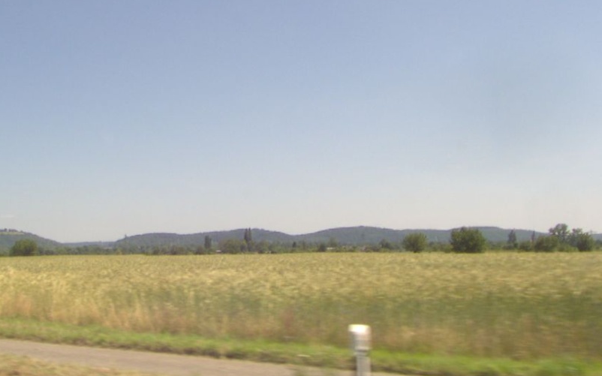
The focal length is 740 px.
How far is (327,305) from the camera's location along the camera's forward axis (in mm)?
14808

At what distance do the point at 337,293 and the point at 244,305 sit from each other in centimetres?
261

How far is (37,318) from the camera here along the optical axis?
18.1 meters

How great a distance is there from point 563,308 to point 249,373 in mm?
5386

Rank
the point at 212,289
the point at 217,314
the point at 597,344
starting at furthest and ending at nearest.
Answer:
the point at 212,289 > the point at 217,314 > the point at 597,344

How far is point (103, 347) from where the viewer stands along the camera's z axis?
14.0m

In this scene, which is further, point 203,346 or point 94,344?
point 94,344

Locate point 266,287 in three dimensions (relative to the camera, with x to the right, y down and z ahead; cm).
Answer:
(-77, 210, 1621)

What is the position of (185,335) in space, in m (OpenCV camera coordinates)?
(-2.39, 2.93, 14.85)

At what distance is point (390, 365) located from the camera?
38.1 feet

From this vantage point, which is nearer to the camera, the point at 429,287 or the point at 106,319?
the point at 429,287

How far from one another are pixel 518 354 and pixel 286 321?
4356 millimetres

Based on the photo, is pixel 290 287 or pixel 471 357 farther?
pixel 290 287

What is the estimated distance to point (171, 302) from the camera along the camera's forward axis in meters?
16.6

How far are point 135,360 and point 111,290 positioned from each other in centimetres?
684

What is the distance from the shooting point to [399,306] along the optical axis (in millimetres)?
14266

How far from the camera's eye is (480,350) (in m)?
12.7

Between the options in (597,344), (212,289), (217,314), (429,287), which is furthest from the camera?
(212,289)

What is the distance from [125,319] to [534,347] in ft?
30.0

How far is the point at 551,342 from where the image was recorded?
493 inches

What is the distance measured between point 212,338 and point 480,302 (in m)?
5.17

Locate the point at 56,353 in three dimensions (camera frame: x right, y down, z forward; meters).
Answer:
(-4.44, 2.89, 12.78)

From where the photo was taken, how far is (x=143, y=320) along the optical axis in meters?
16.5
